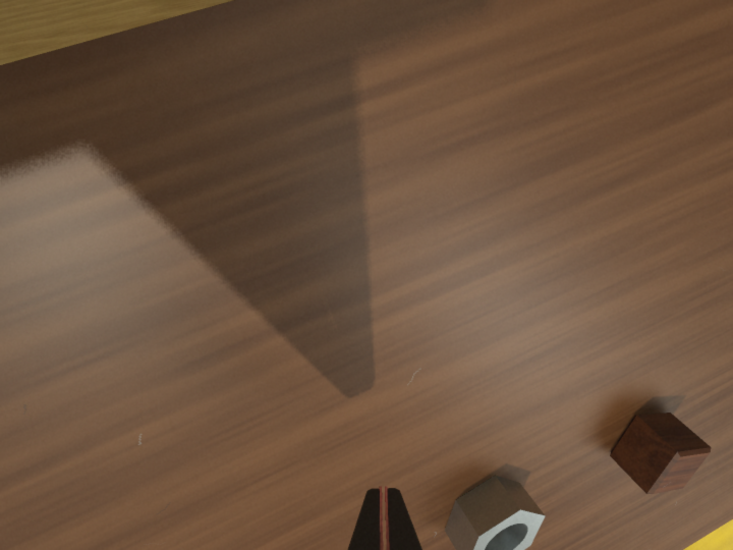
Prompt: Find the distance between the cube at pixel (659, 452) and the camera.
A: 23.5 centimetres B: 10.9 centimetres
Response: A

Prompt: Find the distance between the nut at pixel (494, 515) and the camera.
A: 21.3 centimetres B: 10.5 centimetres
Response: A

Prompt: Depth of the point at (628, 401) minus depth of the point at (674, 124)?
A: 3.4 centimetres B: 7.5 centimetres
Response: B

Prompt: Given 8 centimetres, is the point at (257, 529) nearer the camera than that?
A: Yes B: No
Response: B

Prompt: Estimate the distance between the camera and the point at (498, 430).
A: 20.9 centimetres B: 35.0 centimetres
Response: A

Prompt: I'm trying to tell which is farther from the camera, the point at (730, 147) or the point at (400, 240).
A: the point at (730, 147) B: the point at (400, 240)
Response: A

